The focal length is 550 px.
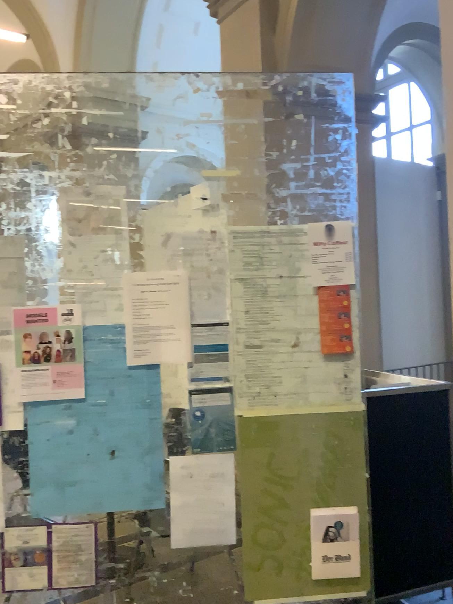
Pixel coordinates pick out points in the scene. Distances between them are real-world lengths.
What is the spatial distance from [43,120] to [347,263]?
109 centimetres

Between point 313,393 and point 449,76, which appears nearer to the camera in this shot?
point 313,393

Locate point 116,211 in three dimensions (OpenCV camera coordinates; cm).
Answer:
(-36, -29, 180)

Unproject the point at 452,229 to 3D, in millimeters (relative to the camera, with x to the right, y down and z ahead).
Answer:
(932, -298, 2275)

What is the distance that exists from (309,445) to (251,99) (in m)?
1.17

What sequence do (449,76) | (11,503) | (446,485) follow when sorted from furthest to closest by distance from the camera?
1. (446,485)
2. (449,76)
3. (11,503)

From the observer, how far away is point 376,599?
2694 mm

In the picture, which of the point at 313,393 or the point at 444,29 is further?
the point at 444,29

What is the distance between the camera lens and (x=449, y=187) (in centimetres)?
226

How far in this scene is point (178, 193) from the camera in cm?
180

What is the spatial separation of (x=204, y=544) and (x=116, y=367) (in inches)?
25.5

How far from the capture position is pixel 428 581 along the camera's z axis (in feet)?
9.07

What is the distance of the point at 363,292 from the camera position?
176 inches

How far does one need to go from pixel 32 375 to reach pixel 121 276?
414 mm

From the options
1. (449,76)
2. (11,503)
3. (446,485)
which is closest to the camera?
(11,503)

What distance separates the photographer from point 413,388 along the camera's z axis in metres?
2.78

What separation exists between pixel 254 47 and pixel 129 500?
11.6 ft

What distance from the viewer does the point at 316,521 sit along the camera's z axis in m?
1.79

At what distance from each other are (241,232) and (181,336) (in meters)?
0.39

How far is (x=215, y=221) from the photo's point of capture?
5.97 feet

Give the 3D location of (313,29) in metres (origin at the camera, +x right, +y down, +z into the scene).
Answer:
(0.64, -1.99, 4.03)

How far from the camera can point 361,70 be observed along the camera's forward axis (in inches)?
165
